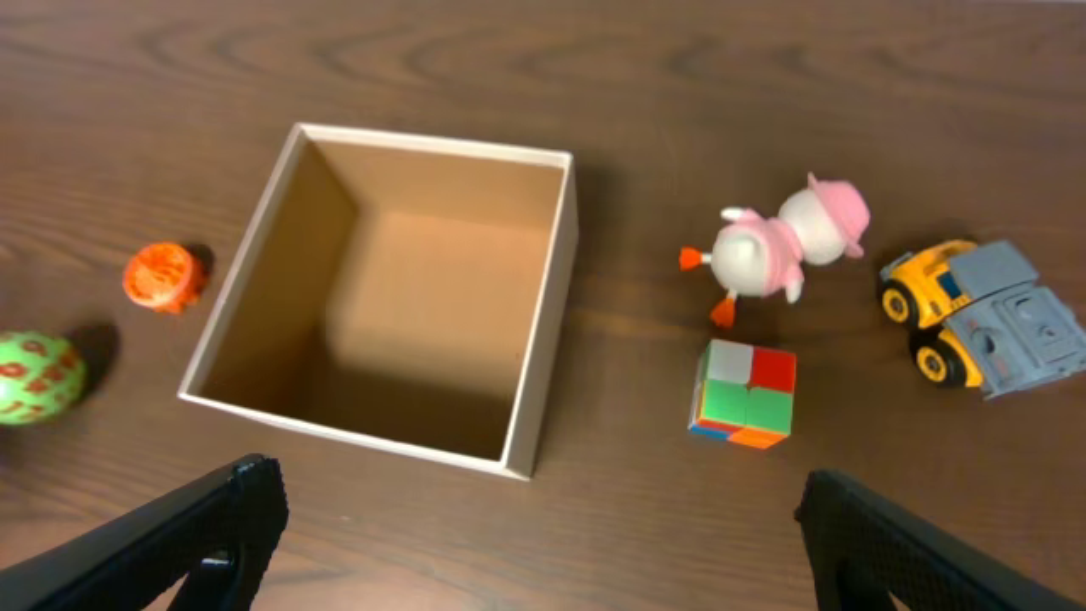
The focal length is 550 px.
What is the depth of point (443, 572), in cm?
34.5
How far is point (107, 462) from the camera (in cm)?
39.3
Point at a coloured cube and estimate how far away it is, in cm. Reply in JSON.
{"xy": [745, 392], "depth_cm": 31.8}
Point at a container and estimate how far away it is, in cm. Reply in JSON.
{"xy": [435, 302], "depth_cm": 41.4}
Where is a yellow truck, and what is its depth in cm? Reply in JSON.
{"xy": [976, 313], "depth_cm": 31.1}
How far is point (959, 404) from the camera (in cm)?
34.9
